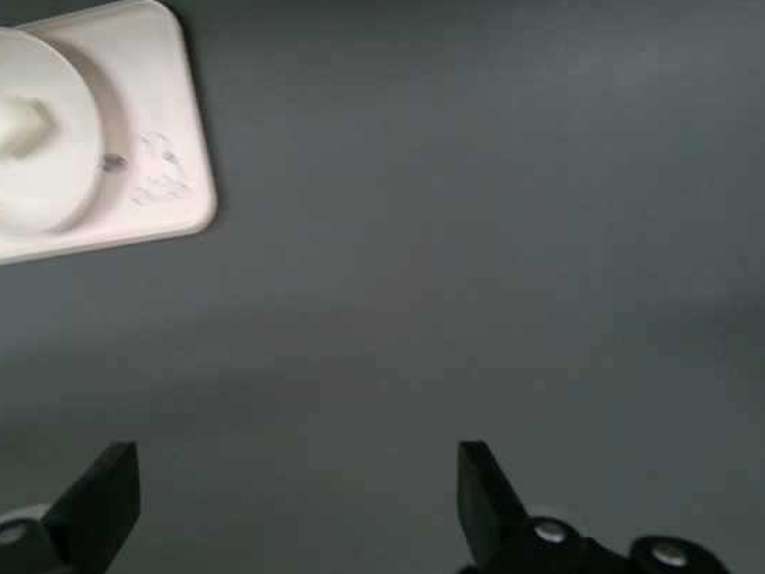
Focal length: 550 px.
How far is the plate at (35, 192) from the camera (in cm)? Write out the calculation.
Actual span: about 20.1 cm
Edges: (10, 30), (10, 231)
Span in the image = 231 - 30 = 201 px
Depth = focal length * actual span / span in the image = 550 * 20.1 / 201 = 55.0 cm
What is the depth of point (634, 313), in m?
0.50
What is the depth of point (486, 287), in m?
0.52
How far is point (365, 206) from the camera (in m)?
0.52
